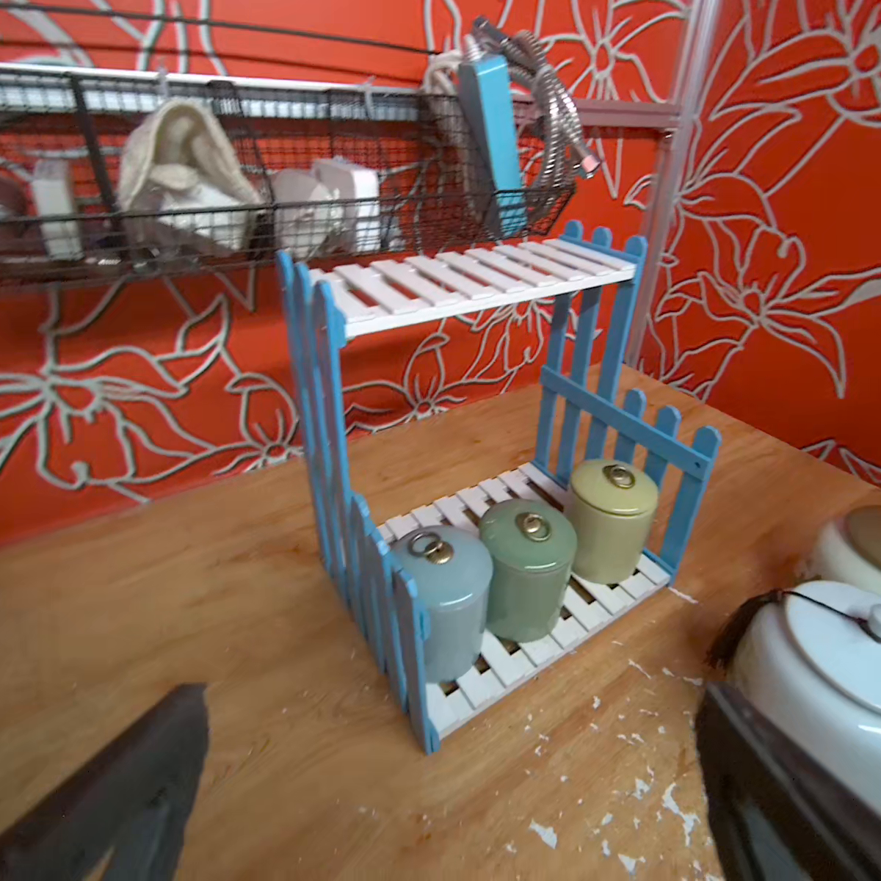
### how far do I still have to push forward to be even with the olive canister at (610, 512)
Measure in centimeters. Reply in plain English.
29.0 centimeters in the pointing direction.

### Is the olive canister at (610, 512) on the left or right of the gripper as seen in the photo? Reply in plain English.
I'd say right.

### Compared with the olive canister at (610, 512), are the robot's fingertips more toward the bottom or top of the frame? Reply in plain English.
The robot's fingertips are closer to the bottom edge than the olive canister at (610, 512).

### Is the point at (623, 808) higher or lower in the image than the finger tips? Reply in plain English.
In the image, the point at (623, 808) appears lower than the finger tips.

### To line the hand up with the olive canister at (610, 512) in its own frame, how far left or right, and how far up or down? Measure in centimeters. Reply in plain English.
You'd move 14.4 centimeters right and 16.9 centimeters down.

